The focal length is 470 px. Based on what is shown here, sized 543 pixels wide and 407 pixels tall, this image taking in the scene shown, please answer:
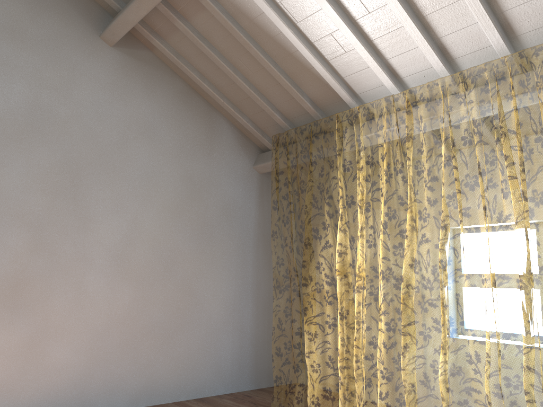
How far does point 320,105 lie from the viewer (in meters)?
4.33

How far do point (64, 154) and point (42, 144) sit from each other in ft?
0.59

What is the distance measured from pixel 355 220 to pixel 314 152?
94.7 inches

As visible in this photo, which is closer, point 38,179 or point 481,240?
point 38,179

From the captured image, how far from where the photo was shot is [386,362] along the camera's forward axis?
1220 cm

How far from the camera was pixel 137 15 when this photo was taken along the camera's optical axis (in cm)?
380

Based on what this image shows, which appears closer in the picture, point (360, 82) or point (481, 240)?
point (360, 82)

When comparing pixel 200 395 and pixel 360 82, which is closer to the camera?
pixel 360 82

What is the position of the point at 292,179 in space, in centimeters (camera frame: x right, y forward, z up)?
(72, 1582, 79)

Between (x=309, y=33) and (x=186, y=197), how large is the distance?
1961 millimetres

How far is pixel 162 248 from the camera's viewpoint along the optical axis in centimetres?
440

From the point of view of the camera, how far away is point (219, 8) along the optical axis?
372 centimetres

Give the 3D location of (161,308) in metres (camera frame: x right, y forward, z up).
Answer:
(-1.01, 4.33, -0.97)

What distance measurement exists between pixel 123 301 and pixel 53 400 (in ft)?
2.98

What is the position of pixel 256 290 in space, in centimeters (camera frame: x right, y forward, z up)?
(-16, 507, -94)

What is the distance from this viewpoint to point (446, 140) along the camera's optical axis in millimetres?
11937

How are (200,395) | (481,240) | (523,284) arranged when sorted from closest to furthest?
(200,395)
(481,240)
(523,284)

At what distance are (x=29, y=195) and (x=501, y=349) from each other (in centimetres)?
1010

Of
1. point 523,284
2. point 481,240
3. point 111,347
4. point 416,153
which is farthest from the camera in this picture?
point 523,284

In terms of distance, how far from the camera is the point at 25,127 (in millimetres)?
3753

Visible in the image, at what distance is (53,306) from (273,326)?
1170 cm

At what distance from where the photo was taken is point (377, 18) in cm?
331

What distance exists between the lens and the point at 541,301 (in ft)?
32.5
